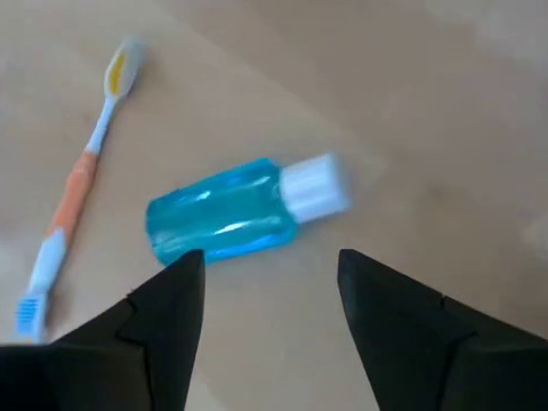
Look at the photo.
Prompt: Quick check: width of the white cap at (315, 198) (inches)? No need to be exact. Answer in a sentence.
Response: For the white cap at (315, 198), the width is 1 inch.

Prompt: How far is the white cap at (315, 198) from where the picture was taken (inches)? No need to be exact. Answer in a sentence.
Response: The range from the camera to the white cap at (315, 198) is 5 inches.

